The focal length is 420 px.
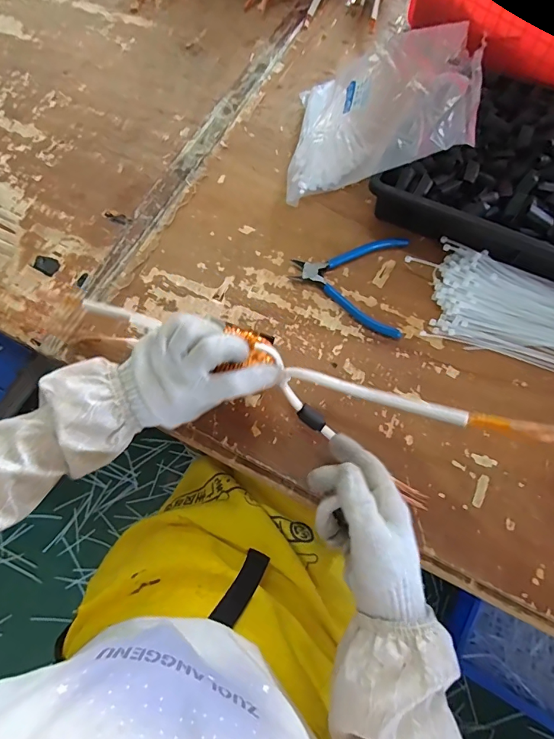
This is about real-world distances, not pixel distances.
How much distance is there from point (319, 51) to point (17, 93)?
463 mm

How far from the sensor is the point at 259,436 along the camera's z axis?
446 mm

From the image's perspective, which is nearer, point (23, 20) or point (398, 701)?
point (398, 701)

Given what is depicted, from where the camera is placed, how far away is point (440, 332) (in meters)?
0.477

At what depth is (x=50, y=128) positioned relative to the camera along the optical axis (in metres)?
0.609

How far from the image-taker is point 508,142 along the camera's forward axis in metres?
0.503

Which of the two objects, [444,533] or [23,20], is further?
[23,20]

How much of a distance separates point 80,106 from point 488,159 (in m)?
0.572

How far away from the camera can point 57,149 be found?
595 mm

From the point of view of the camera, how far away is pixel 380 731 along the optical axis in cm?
29.0

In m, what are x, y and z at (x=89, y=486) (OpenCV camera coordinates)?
(-0.513, 0.319, 1.153)

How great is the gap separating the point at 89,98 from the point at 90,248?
274 millimetres

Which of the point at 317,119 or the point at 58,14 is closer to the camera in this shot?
the point at 317,119

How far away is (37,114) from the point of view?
62.1 cm

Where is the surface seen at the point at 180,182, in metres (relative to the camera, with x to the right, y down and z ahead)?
(-0.129, -0.250, 0.565)

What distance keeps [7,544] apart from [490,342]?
4.038 ft

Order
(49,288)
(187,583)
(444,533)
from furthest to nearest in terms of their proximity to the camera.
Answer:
1. (49,288)
2. (187,583)
3. (444,533)

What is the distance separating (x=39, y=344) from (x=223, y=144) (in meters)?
0.362

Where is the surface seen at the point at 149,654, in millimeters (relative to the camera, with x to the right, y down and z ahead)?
(-85, 188, 280)

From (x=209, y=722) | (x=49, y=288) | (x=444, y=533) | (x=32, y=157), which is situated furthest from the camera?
(x=32, y=157)

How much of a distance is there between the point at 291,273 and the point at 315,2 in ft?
1.670

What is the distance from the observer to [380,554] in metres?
0.324

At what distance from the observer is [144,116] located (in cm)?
60.8
